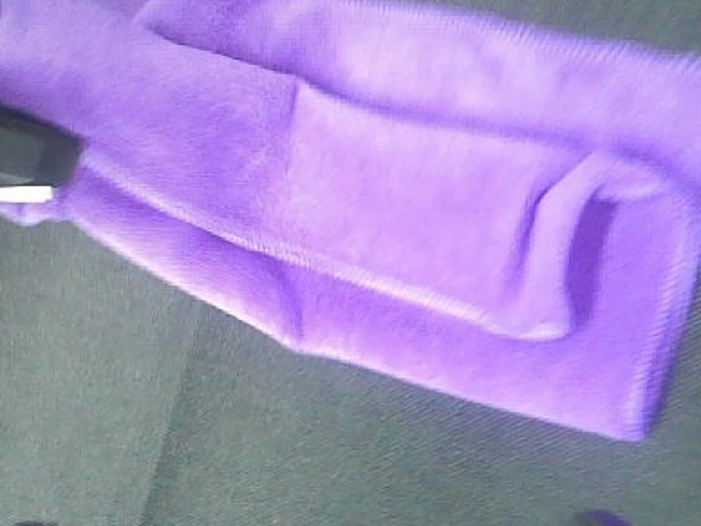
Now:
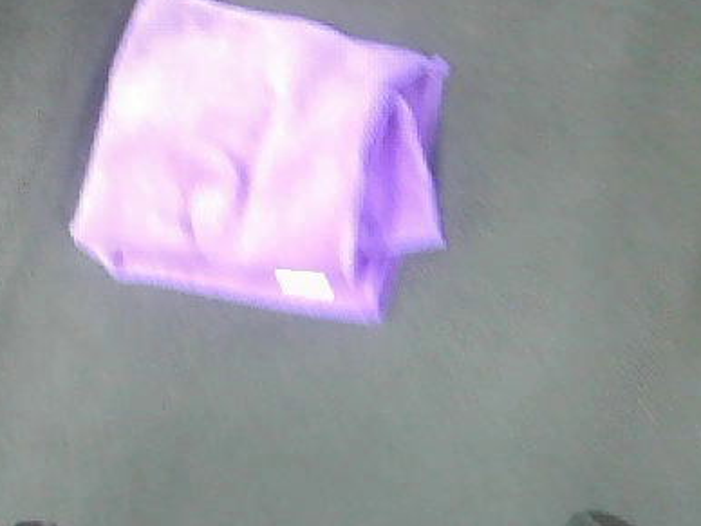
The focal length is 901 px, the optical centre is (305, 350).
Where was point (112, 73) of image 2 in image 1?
[296, 107]
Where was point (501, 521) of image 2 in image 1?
out of view
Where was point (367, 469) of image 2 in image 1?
out of view
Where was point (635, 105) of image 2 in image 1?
out of view
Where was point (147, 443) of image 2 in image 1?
out of view
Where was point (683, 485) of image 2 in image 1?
out of view
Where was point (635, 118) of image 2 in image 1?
out of view
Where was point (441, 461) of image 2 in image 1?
out of view
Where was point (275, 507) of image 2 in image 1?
out of view
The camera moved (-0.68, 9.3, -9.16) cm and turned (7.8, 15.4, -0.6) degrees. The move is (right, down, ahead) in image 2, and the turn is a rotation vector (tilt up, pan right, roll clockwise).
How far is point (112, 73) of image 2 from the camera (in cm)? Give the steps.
In image 1: (296, 107)
Lens distortion: small
Corrected for the turn = (296, 107) rotated by (-7.8, -15.4, 0.6) degrees = (52, 227)
Disparity in y = 227 − 73 = 154 px
Pixels from centre = 227 − 350 = -123 px
Depth = (focal length × move down − pixels from centre × move ahead) ÷ disparity = (901 × 9.3 − (-123) × (-9.16)) ÷ 154 = (8379.3 − 1126.68) ÷ 154 = 7252.62 ÷ 154 = 47.1 cm
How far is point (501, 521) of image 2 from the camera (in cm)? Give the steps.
In image 1: out of view, so can't triangulate
Estimated depth ≈ 42.2 cm
